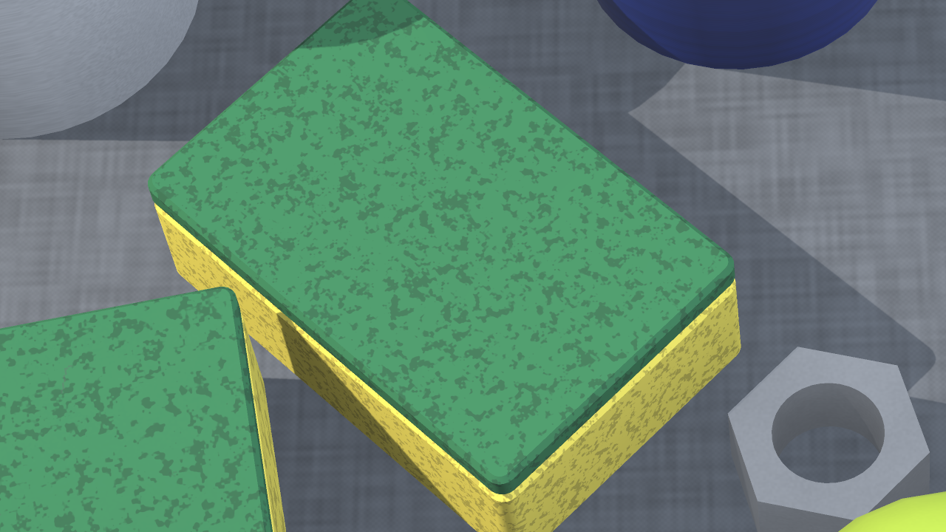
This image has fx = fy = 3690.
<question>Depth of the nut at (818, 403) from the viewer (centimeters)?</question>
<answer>67.5 centimeters</answer>
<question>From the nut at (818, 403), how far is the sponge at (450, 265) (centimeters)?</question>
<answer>7.2 centimeters</answer>
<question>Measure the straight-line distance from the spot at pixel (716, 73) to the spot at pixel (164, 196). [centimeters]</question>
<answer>11.5 centimeters</answer>
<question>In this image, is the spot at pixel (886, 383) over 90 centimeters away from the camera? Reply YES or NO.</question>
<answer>NO</answer>
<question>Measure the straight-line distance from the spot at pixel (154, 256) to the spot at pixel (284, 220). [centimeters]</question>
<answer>4.8 centimeters</answer>
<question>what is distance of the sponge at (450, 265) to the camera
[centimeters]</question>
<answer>66.9 centimeters</answer>
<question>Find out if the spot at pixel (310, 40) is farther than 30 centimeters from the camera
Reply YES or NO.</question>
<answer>YES</answer>
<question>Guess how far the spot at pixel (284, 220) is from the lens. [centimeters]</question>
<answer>67.7 centimeters</answer>
